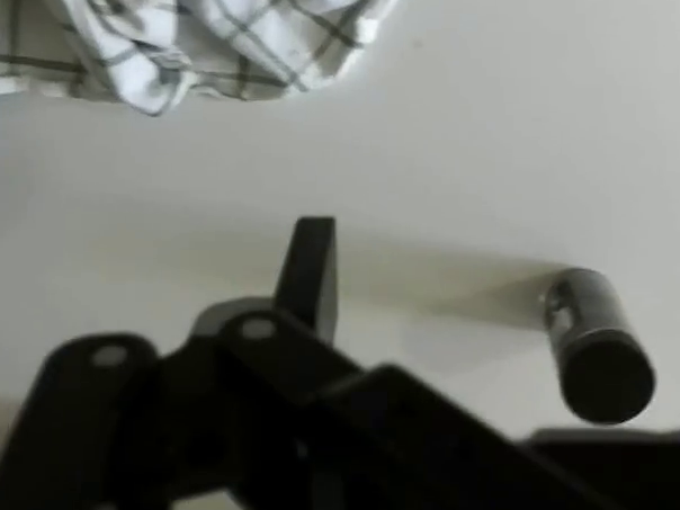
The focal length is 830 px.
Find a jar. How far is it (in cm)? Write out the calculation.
Pixel: (596, 341)
Endpoints: (553, 355), (634, 336)
Apparent size = √((634 − 553)² + (355 − 336)²) = 83 px
True size ≈ 3.9 cm
Depth = focal length × true size ÷ apparent size = 830 × 3.9 ÷ 83 = 39.0 cm
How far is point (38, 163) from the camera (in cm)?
47.0
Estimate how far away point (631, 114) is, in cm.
44.1
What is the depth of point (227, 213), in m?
0.47
